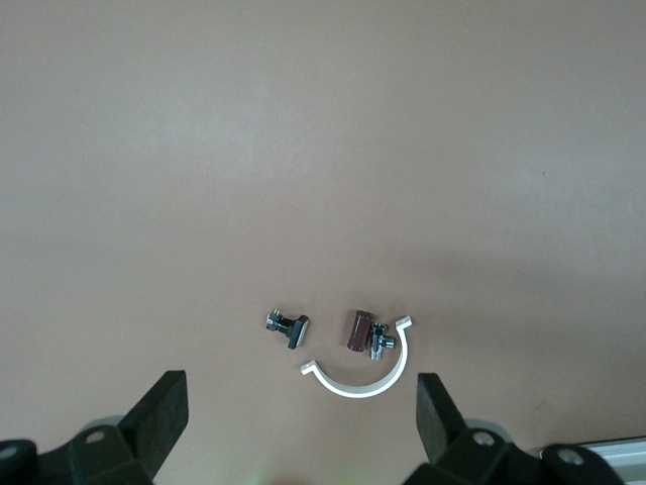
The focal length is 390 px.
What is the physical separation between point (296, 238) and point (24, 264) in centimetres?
47.4

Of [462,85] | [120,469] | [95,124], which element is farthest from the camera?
[95,124]

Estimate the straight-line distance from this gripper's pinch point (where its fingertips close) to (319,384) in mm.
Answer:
535

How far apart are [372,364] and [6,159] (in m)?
0.698

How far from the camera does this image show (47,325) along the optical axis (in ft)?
2.237

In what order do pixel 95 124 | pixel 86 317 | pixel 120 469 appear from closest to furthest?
pixel 120 469 → pixel 95 124 → pixel 86 317

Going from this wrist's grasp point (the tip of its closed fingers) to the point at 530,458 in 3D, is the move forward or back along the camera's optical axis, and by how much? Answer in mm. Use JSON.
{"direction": "back", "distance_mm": 58}

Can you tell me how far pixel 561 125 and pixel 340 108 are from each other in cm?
33.6

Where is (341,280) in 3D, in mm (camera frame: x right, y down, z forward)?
(25, 55, 642)

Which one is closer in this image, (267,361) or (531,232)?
(531,232)

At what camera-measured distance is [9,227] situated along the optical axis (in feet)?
2.164

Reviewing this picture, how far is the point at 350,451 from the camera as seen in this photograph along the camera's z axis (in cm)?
68.5

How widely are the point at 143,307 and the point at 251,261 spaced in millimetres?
208

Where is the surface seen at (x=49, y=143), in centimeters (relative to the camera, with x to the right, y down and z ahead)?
(-45.3, -16.8, 63.5)

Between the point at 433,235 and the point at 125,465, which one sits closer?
the point at 125,465

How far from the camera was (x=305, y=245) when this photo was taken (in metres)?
0.637

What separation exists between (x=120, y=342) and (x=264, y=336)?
0.256 meters

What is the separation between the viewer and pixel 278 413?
0.682 metres

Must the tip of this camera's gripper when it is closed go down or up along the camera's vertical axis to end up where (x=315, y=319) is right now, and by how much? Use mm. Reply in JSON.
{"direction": "down", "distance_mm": 59}

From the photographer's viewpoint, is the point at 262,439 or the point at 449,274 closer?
the point at 449,274

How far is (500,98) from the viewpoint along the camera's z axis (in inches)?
23.11

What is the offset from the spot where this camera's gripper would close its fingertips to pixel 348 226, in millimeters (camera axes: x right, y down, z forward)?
(46, -94, 464)

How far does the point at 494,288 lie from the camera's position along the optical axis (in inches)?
24.78

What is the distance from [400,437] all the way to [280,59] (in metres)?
0.654

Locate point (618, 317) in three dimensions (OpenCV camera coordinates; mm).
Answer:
(471, 114, 626)

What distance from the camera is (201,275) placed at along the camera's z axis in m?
0.654

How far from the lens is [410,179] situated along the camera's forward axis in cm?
61.2
